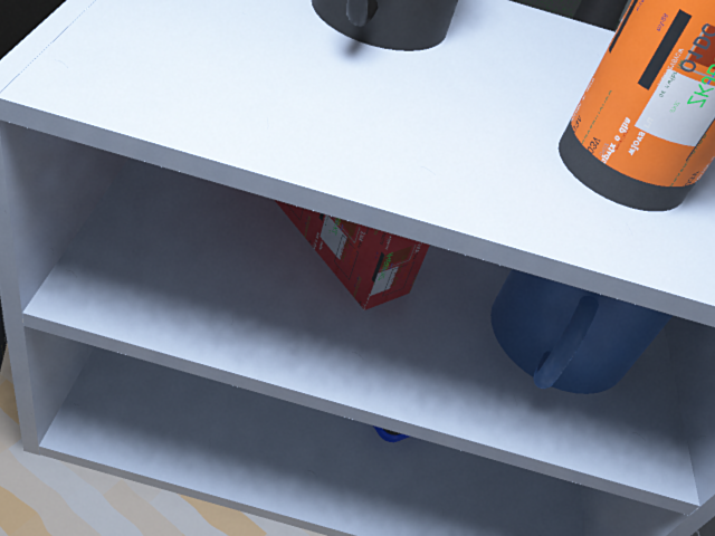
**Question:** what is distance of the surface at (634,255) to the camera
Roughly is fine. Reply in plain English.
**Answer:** About 31 centimeters from the camera.

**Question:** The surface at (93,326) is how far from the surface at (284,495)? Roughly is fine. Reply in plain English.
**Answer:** Looks like 18 centimeters.

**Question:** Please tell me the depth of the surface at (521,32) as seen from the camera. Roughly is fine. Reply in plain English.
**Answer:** It's roughly 45 centimeters from the lens.

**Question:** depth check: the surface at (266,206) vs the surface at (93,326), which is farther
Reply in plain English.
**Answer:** I think the surface at (266,206).

